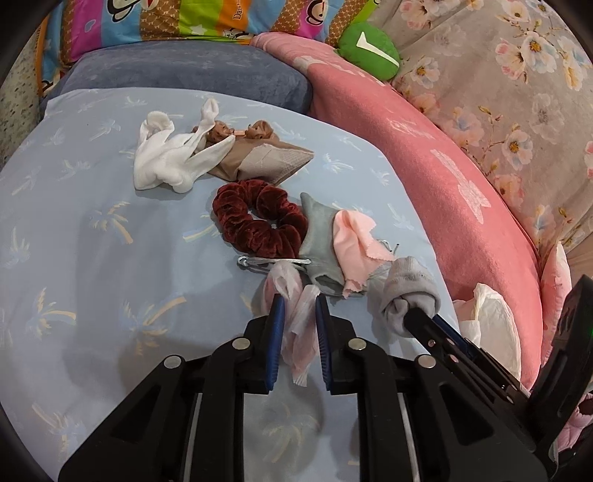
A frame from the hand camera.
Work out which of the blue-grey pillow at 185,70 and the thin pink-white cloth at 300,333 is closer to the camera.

The thin pink-white cloth.

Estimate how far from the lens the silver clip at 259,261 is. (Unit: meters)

0.168 meters.

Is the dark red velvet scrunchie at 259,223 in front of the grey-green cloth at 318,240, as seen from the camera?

Yes.

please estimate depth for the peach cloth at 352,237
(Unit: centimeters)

21.4 centimeters.

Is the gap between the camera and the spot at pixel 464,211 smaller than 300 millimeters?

No.

